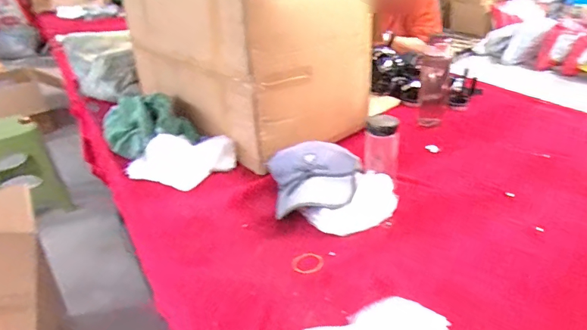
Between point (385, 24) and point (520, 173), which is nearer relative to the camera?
point (520, 173)

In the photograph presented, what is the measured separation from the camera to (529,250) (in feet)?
2.436

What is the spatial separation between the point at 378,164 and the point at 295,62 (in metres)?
0.288

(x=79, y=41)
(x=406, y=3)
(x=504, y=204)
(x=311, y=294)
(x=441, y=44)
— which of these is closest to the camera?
(x=311, y=294)

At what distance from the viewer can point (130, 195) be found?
108.6 centimetres

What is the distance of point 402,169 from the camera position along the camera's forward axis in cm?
99.4

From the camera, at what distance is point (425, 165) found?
3.344 feet

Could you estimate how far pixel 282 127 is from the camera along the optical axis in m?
0.986

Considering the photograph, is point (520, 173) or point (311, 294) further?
point (520, 173)

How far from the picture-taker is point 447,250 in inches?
29.94

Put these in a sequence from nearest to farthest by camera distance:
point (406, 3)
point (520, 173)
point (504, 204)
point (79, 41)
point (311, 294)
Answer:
point (311, 294) < point (504, 204) < point (520, 173) < point (79, 41) < point (406, 3)

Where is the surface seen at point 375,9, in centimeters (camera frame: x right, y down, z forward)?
(39.7, -75.4, 199.8)

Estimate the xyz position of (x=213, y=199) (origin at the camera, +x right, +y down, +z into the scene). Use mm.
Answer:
(-180, 77, 977)

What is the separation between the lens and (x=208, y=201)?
3.201ft

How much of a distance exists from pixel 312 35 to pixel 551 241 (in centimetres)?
62.8

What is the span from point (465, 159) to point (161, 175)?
2.481 feet

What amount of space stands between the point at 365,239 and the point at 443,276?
0.153 meters

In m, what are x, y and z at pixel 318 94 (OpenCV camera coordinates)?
(0.060, -0.166, 0.993)

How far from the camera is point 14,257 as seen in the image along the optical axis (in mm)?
1493

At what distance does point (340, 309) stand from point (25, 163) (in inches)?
85.20

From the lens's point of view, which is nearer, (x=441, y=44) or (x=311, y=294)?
(x=311, y=294)

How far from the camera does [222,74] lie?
41.92 inches

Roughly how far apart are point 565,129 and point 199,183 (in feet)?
3.621
